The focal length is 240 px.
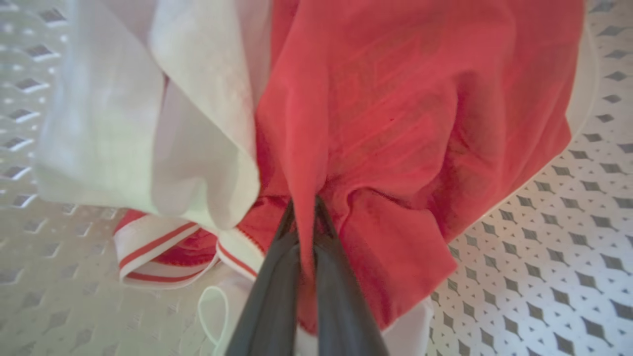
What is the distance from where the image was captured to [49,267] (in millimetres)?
98

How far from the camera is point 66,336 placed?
0.096m

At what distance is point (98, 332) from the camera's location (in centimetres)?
10.7

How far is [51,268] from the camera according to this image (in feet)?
0.323

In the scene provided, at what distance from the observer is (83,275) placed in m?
0.110

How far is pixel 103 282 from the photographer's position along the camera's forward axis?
4.63 inches

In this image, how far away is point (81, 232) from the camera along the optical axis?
112mm

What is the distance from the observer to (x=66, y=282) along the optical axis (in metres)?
0.103

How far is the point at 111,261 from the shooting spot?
4.88 inches
